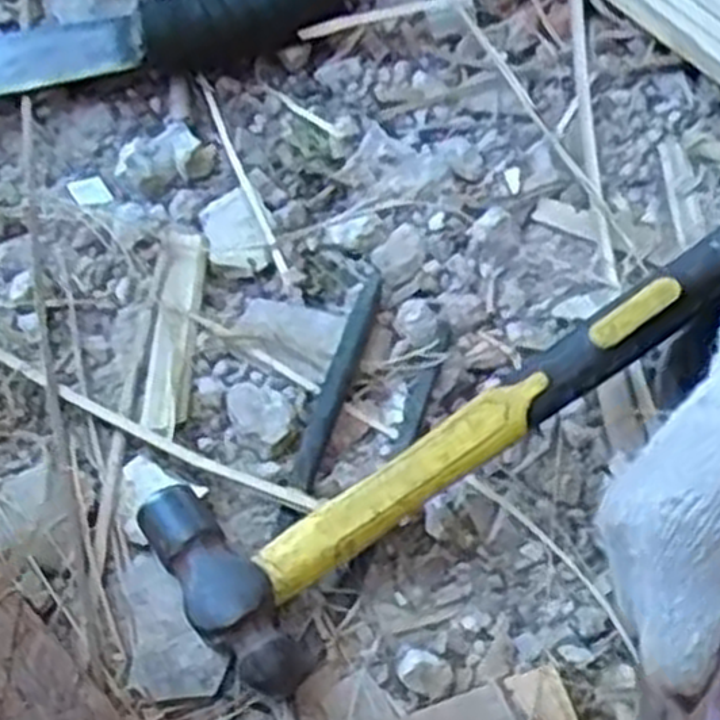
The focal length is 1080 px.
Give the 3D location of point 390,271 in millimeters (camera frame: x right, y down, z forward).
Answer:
(14, -39, 522)

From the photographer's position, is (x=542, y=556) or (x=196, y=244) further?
(x=196, y=244)

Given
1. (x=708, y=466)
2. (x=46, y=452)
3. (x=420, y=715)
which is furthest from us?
(x=46, y=452)

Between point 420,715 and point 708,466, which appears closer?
point 708,466

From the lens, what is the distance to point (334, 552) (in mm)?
429

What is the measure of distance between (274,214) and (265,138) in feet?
0.144

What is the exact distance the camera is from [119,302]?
51.3 cm

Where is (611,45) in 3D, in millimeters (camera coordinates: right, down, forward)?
(125, -154, 588)

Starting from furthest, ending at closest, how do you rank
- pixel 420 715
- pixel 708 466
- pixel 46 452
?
pixel 46 452 → pixel 420 715 → pixel 708 466

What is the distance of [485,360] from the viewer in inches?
19.86

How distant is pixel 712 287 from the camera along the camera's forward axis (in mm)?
470

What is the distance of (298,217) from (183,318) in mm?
83

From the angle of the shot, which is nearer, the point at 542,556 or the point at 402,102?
the point at 542,556

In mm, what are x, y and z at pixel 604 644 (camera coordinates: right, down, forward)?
(102, 119, 446)

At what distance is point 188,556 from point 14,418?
0.411 feet

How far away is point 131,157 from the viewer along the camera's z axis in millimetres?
542

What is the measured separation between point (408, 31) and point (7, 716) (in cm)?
39.3

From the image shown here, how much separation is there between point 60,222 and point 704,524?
0.343 metres

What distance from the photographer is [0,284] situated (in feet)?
1.692

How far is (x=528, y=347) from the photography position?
0.510 m

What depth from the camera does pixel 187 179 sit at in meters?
0.545

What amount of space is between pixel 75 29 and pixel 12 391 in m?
0.186

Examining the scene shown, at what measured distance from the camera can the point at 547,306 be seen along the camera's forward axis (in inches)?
20.64
